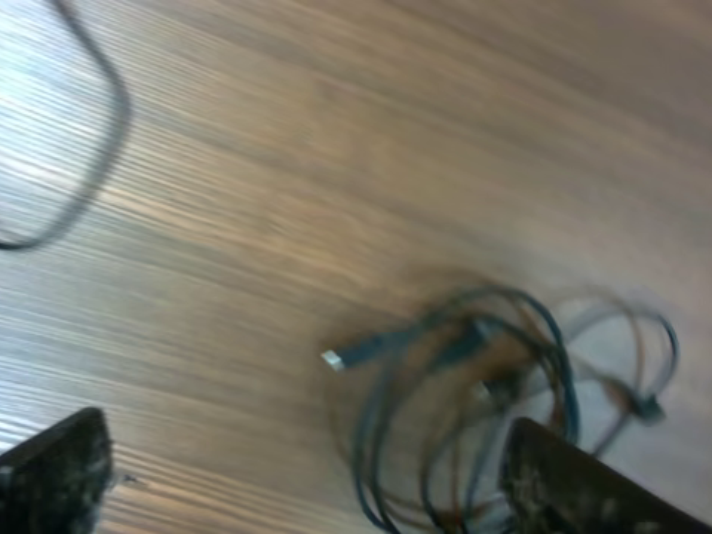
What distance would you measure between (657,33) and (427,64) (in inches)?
5.50

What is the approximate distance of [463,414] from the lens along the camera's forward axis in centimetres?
29.6

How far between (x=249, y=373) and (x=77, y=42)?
187 mm

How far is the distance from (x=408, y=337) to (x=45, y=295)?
195 mm

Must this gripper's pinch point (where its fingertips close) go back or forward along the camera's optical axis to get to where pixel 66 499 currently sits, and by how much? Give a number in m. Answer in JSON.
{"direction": "back", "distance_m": 0.018}

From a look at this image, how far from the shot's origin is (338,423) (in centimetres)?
27.8

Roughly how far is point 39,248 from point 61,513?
192 mm

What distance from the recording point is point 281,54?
241mm

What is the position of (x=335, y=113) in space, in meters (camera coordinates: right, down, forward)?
(-0.011, -0.080, 0.252)

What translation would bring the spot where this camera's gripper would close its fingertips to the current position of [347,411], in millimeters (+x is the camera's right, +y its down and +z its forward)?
(4, 49, 183)

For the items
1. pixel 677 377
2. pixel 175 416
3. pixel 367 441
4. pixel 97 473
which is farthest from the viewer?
pixel 677 377

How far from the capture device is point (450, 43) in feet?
0.857

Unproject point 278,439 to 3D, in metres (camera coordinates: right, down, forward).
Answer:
(-0.045, 0.098, 0.271)

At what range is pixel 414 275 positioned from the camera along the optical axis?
0.276 meters

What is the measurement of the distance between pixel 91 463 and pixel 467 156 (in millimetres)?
239

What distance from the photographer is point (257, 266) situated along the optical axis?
254mm

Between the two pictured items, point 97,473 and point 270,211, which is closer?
point 97,473

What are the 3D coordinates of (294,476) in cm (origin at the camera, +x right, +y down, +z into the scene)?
(-3.6, 12.2, 27.6)

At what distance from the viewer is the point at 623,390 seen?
1.051 ft

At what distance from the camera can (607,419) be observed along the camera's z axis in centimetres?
32.1

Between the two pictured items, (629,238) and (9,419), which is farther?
(629,238)

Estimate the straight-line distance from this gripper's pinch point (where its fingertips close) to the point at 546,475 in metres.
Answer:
0.043

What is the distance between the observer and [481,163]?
27.5 cm

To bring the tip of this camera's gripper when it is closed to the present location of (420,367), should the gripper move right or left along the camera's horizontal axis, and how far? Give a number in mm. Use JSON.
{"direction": "right", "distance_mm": 46}

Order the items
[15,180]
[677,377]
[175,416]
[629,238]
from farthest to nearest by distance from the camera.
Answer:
1. [677,377]
2. [629,238]
3. [175,416]
4. [15,180]

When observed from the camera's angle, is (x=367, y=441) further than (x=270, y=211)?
Yes

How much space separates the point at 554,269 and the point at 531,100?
0.098 m
